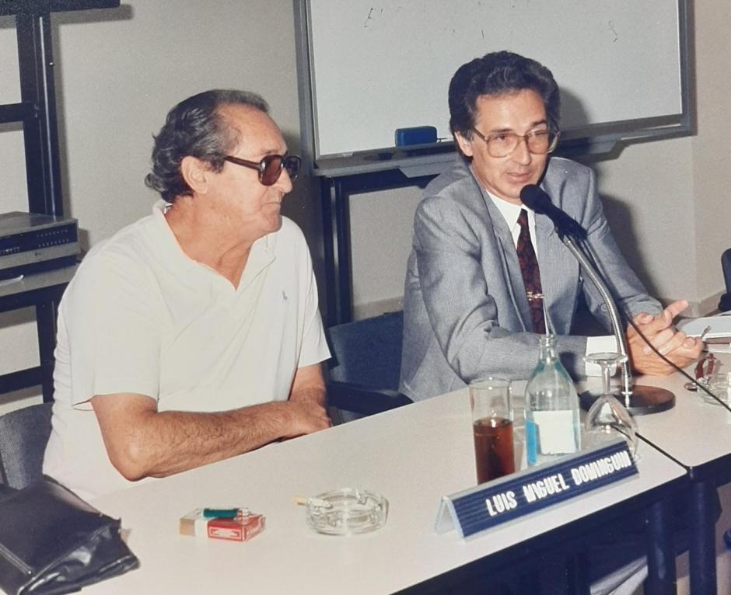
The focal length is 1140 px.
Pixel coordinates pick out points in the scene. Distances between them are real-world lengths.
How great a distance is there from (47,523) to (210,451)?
660 mm

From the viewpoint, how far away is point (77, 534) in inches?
54.8

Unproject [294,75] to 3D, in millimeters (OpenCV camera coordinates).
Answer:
(-253, -789, 4035)

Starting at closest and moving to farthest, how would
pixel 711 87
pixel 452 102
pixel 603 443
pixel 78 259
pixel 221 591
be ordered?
pixel 221 591, pixel 603 443, pixel 452 102, pixel 78 259, pixel 711 87

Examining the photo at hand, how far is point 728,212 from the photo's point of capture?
5.26 metres

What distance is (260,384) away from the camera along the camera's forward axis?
229 cm

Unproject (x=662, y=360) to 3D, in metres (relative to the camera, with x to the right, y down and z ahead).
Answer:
(0.57, 0.12, 2.17)

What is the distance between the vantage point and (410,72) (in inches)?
147

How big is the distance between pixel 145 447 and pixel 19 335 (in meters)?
1.64

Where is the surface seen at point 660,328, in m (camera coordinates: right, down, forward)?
(0.56, 0.06, 2.17)

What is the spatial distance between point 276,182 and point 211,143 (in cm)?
15

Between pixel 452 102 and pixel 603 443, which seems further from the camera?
pixel 452 102

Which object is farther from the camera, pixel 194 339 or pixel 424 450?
pixel 194 339

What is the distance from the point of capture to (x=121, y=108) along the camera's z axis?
3.59 m

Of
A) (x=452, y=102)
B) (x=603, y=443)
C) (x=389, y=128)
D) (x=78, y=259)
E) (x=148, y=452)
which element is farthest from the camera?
(x=389, y=128)

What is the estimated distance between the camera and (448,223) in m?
2.42

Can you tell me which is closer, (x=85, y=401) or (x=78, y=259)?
(x=85, y=401)

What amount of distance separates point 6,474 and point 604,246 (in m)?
1.43

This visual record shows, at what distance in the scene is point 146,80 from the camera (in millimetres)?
3639

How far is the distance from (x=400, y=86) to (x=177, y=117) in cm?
155

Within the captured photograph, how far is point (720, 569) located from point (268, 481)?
3.83 ft

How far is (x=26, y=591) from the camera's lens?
4.39ft

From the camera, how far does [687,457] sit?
175 cm
